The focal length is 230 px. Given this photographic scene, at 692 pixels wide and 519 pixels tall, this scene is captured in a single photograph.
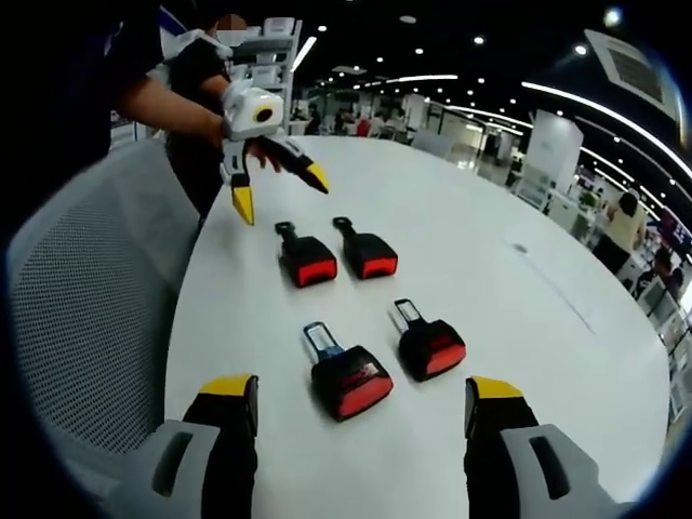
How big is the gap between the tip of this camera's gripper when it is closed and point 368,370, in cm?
3.5

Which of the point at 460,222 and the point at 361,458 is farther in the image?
the point at 460,222

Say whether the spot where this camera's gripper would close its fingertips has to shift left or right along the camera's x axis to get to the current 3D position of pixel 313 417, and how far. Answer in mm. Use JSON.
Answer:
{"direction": "left", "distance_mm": 36}

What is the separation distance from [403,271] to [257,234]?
0.760 ft

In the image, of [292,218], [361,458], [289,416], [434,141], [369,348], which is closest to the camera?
[361,458]

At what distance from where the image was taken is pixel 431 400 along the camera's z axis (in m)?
0.167

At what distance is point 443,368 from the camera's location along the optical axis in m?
0.177

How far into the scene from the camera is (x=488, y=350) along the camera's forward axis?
0.212 metres

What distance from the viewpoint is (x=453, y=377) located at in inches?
7.33

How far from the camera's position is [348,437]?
5.47 inches

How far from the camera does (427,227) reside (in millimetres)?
424

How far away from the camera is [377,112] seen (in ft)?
17.051

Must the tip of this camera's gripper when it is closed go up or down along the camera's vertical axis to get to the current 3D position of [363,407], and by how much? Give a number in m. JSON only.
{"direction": "down", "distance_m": 0.042}

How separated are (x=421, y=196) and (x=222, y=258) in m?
0.496

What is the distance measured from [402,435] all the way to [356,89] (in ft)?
23.730

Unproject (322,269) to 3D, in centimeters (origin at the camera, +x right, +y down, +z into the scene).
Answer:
(-3.5, 0.2, 25.0)

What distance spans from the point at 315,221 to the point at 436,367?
308 mm

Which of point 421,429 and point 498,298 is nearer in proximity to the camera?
point 421,429

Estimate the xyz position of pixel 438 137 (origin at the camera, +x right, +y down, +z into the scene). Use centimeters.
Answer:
(69.0, -107.3, 157.8)

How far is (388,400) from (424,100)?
6746 millimetres

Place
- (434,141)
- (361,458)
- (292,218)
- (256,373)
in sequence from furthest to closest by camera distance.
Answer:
(434,141)
(292,218)
(256,373)
(361,458)

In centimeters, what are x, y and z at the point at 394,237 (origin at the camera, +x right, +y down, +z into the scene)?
(6.6, -5.2, 37.7)

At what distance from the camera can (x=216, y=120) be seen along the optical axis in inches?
9.63

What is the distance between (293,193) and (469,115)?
6839 mm

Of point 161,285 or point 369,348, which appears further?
point 161,285

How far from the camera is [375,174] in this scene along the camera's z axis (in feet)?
2.268

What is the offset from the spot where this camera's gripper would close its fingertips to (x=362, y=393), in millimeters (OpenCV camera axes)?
(2, 27, 22)
